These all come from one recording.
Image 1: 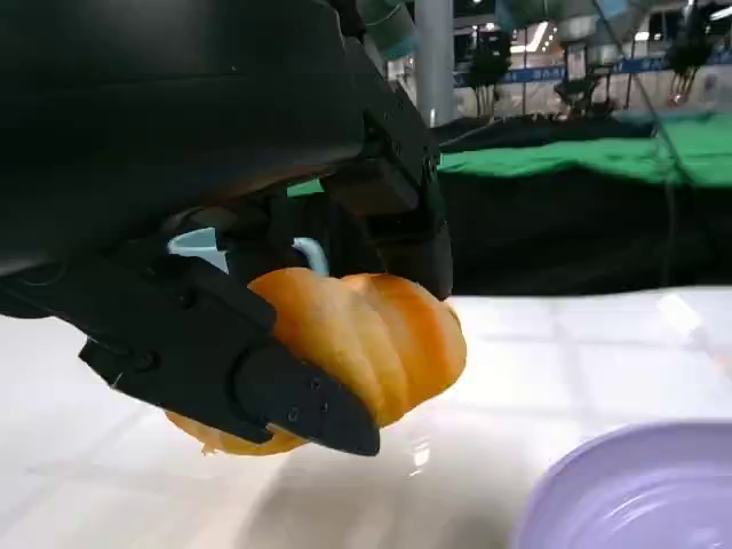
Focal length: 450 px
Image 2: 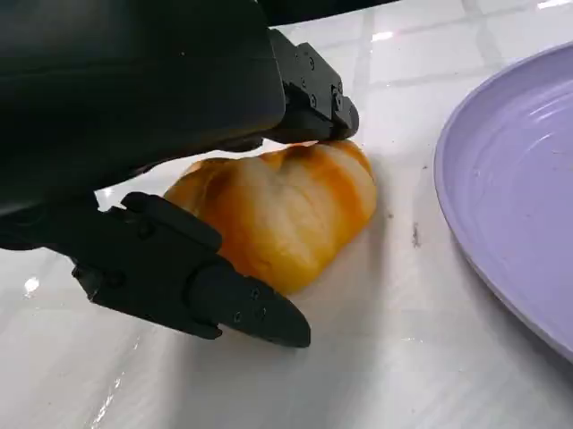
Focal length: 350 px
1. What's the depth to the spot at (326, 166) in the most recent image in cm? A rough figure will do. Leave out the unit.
15
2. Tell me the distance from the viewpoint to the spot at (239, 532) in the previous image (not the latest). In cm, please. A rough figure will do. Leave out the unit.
19
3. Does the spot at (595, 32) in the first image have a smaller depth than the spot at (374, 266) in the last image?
no
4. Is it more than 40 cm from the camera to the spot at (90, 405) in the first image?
no
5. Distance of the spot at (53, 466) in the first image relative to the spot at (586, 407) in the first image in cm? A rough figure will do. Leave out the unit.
29
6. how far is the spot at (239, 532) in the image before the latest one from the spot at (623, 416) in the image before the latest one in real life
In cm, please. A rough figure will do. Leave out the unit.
20
